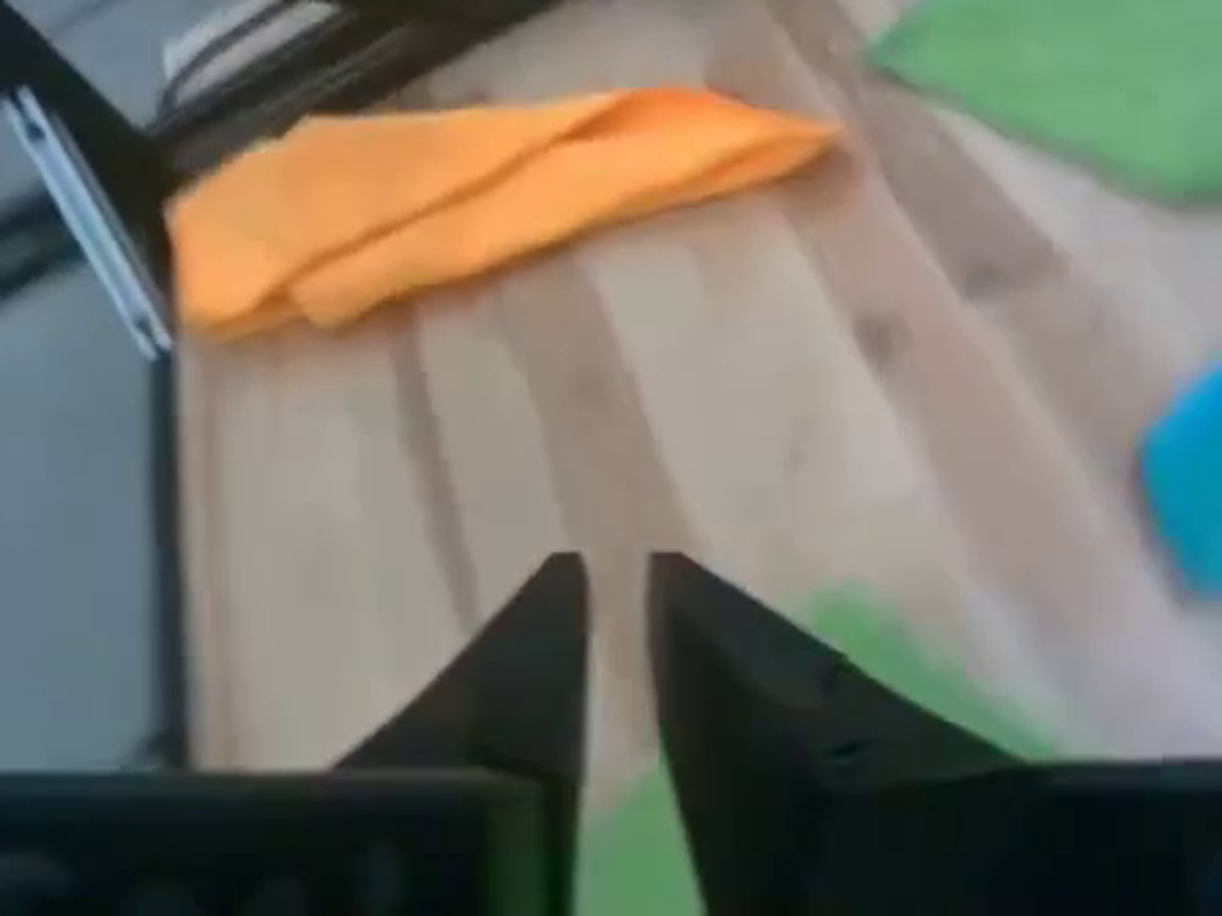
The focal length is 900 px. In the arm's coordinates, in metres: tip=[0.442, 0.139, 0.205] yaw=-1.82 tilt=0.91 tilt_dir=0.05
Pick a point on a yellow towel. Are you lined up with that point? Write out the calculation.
Yellow towel: at (378, 206)
Going straight down, the gripper lands at: (808, 787)
Error right in the image ~ -0.170 m
Error up in the image ~ 0.281 m
Image right, in the arm's axes = (cos(yaw), sin(yaw)) = (cos(-1.82), sin(-1.82)) = (-0.247, -0.969)
Image up, in the arm's axes = (-sin(yaw), cos(yaw)) = (0.969, -0.247)
Move = error right * image right + error up * image up = -0.170 * (-0.247, -0.969) + 0.281 * (0.969, -0.247) = (0.314, 0.095) m
Goal = tip + move = (0.442, 0.139) + (0.314, 0.095) = (0.756, 0.234) m
Length of the move = sqrt(0.314**2 + 0.095**2) = 0.328 m
Lined up (within 0.02 m)? 0.328 >= 0.02, so no
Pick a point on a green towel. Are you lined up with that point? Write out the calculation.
Green towel: at (1179, 56)
Going straight down, the gripper lands at: (808, 787)
Error right in the image ~ 0.182 m
Error up in the image ~ 0.262 m
Image right, in the arm's axes = (cos(yaw), sin(yaw)) = (cos(-1.82), sin(-1.82)) = (-0.247, -0.969)
Image up, in the arm's axes = (-sin(yaw), cos(yaw)) = (0.969, -0.247)
Move = error right * image right + error up * image up = 0.182 * (-0.247, -0.969) + 0.262 * (0.969, -0.247) = (0.209, -0.241) m
Goal = tip + move = (0.442, 0.139) + (0.209, -0.241) = (0.651, -0.102) m
Length of the move = sqrt(0.209**2 + (-0.241)**2) = 0.319 m
Lined up (within 0.02 m)? 0.319 >= 0.02, so no
